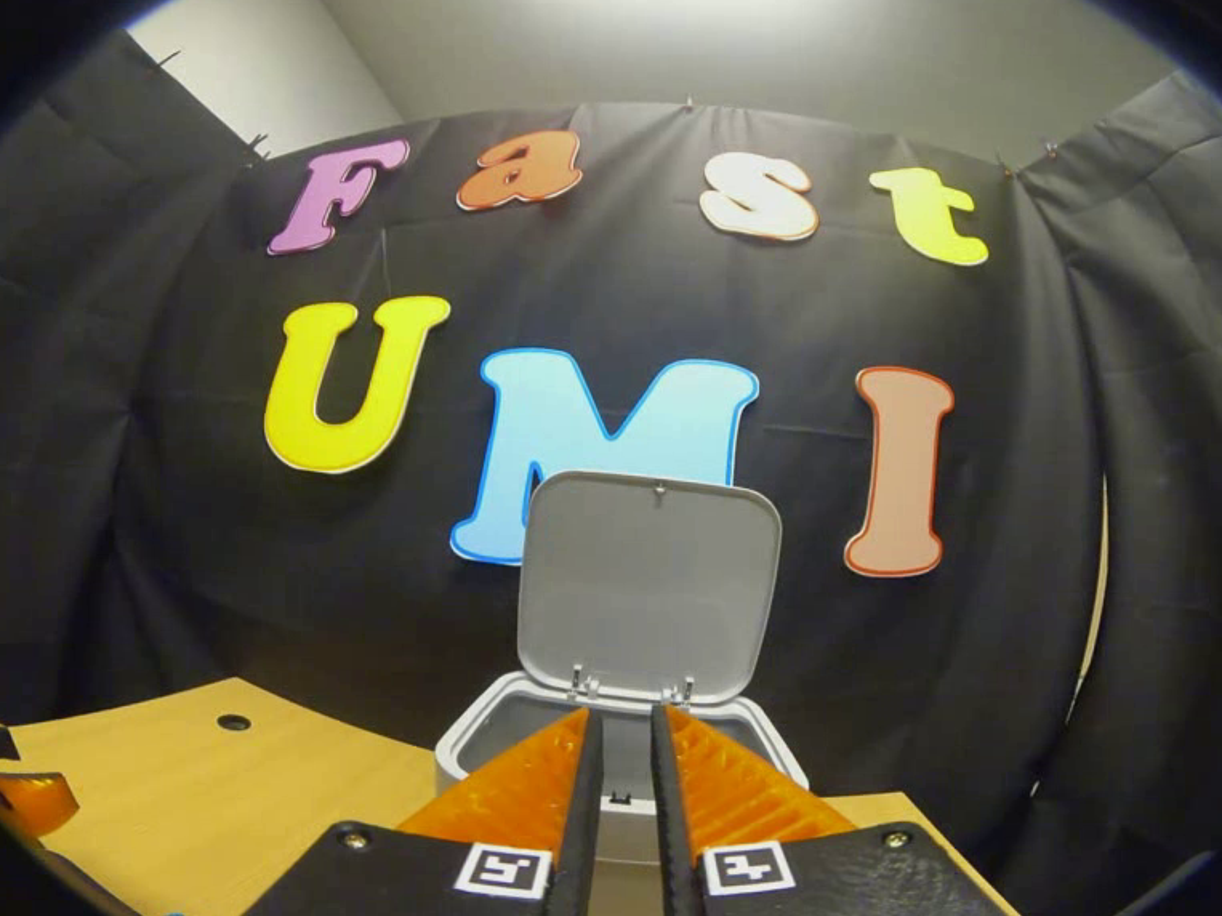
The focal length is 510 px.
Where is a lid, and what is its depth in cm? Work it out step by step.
Location: (646, 546)
Opposite edges: (521, 574), (769, 602)
Size in the image = √((769 - 521)² + (602 - 574)²) = 250 px
Physical size ≈ 19.1 cm
Depth = focal length × physical size / size in the image = 510 × 19.1 / 250 = 39.0 cm
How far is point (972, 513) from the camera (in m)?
0.589
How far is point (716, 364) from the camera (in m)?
0.603
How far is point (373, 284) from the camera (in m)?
0.674
